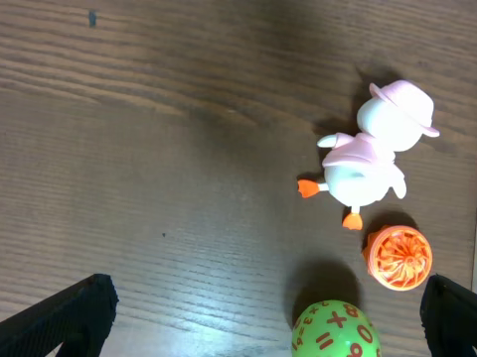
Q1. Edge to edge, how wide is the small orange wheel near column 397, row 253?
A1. My estimate is 5.3 centimeters.

